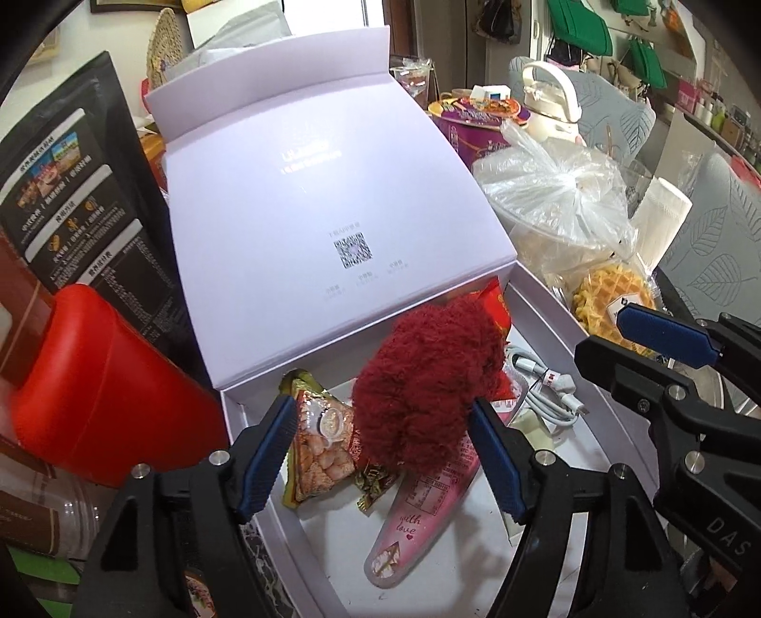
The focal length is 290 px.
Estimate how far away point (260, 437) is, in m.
0.09
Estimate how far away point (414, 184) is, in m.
0.19
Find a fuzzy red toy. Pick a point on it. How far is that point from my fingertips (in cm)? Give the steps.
Where the fingertips would meet: pixel (378, 397), depth ~ 13.1 cm
Fuzzy red toy: pixel (440, 359), depth ~ 10.7 cm
Forward = object depth - fingertip depth = 10.7 - 13.1 = -2.4 cm
Right of the fingertips ~ 2.3 cm
Down from the fingertips ~ -2.1 cm
Distance = sqrt(forward**2 + right**2 + down**2) = sqrt((-2.4)**2 + 2.3**2 + (-2.1)**2) = 3.9 cm
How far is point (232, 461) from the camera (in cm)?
7.1
